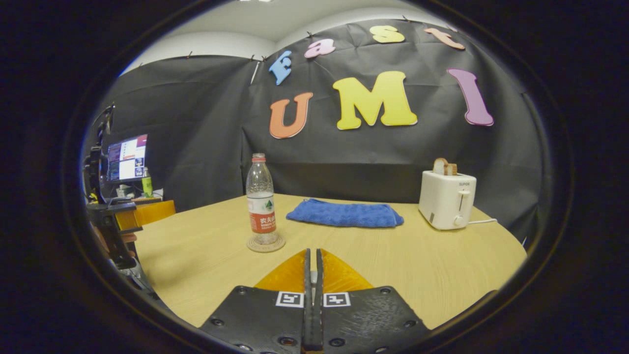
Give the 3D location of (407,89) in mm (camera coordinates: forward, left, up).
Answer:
(484, -420, 522)

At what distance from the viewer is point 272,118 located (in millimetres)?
1030

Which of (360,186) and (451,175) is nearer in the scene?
(451,175)

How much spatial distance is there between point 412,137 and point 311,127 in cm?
54.2

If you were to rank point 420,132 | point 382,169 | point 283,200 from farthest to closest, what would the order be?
1. point 283,200
2. point 382,169
3. point 420,132

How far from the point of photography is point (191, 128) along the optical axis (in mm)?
878

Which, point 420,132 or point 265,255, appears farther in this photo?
point 420,132

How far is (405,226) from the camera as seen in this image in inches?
15.47

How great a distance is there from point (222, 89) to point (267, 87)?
0.420 meters

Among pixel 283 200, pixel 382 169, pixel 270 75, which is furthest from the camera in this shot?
pixel 270 75

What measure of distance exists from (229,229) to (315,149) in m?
0.638

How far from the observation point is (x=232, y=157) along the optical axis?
1207 millimetres

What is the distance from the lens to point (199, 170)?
99.5cm

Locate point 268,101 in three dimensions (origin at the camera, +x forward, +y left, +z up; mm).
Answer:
(1056, 355, 824)

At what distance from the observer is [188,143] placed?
0.893 m

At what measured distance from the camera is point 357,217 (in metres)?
0.438

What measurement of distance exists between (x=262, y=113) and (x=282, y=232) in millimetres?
1131

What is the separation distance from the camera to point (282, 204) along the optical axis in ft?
2.306

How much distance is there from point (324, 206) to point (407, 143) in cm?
45.8

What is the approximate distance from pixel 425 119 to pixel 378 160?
1.006ft

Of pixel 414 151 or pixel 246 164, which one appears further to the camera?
pixel 246 164

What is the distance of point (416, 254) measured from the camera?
0.838 ft

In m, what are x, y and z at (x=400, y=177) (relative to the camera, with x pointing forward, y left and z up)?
(0.623, -0.378, 0.077)
